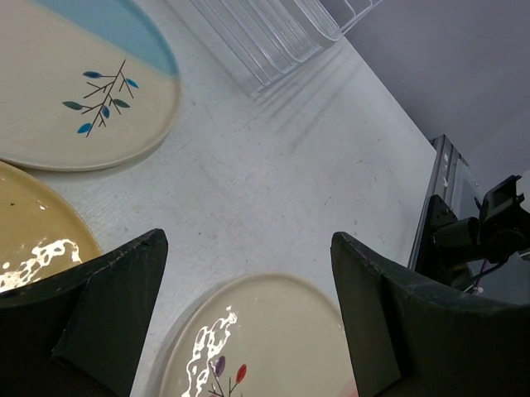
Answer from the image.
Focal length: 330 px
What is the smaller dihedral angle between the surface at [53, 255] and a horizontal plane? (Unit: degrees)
10°.
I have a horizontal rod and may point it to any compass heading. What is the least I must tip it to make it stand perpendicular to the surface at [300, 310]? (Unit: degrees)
87°.
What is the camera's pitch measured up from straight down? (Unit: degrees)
42°.
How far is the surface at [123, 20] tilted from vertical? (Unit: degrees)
83°.
